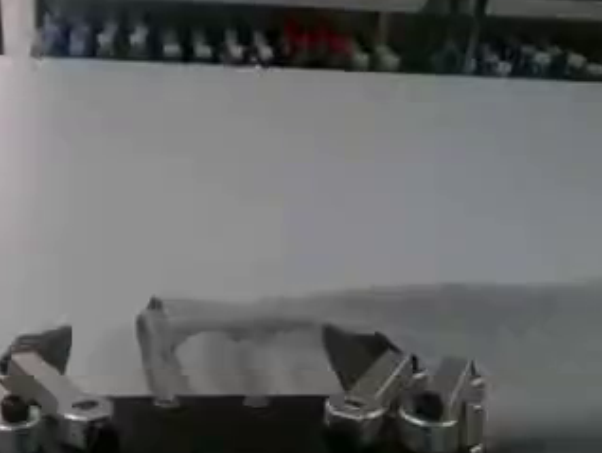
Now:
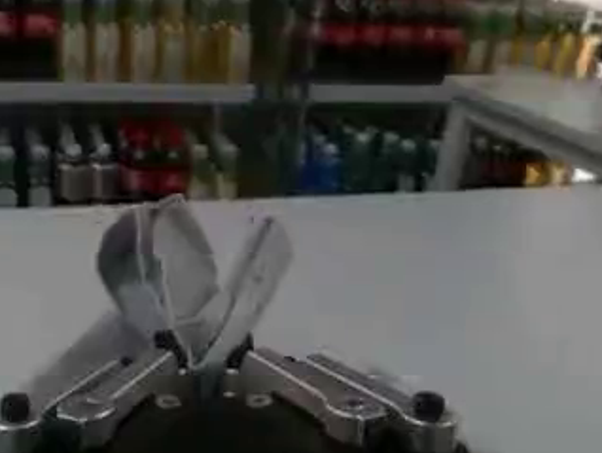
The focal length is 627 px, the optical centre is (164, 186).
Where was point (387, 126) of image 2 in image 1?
[573, 47]
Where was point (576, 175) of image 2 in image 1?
out of view
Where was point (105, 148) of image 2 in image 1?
[267, 51]
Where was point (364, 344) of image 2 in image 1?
[519, 191]
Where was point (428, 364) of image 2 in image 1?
[583, 212]
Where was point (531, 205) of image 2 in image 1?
out of view
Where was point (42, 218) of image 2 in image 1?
[222, 76]
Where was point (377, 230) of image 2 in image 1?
[547, 111]
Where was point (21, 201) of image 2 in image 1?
hidden
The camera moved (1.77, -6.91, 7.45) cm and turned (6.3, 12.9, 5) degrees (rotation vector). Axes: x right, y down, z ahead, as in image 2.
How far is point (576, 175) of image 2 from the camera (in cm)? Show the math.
Match in image 1: out of view, so can't triangulate
Estimated depth ≈ 175.1 cm
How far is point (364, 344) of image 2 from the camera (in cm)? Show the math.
Match in image 1: (519, 191)
Lens distortion: small
Without the rotation = (519, 191) rotated by (-6.3, -12.9, -5) degrees = (354, 234)
Parallax in y = 234 − 344 = -110 px
Pixels from centre = 234 − 186 = 48 px
Depth = (focal length × move down − pixels from centre × move ahead) ÷ parallax = (627 × (-6.91) − 48 × 7.45) ÷ (-110) = (-4332.57 − 357.6) ÷ (-110) = -4690.17 ÷ (-110) = 42.6 cm
